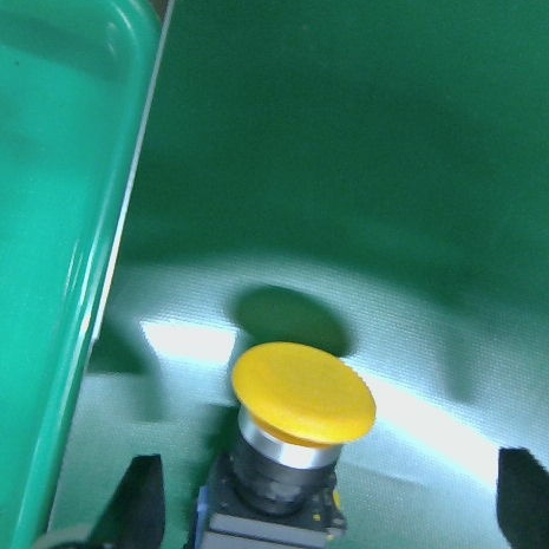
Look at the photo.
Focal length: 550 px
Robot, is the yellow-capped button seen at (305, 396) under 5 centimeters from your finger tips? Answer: yes
